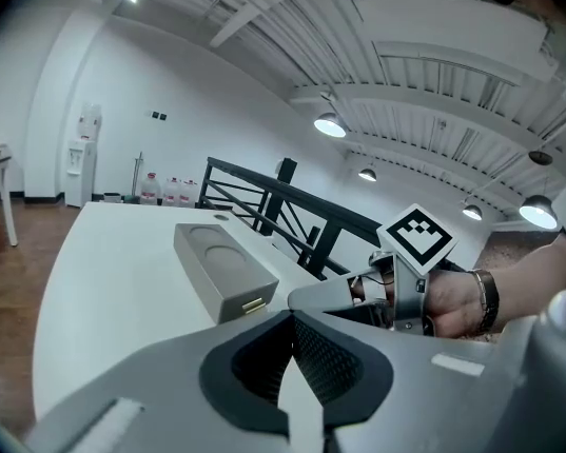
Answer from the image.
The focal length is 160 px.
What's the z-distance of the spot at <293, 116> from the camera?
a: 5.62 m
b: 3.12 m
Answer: b
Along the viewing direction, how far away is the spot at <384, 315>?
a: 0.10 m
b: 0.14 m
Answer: b
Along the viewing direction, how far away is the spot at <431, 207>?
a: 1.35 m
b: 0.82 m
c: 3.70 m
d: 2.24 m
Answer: c
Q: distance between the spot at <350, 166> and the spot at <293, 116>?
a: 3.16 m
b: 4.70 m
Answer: a
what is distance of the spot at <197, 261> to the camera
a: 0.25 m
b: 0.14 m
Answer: a
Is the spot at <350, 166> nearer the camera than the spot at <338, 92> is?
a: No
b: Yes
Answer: a
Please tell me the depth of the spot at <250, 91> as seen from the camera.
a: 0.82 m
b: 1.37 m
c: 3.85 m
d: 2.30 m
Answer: d
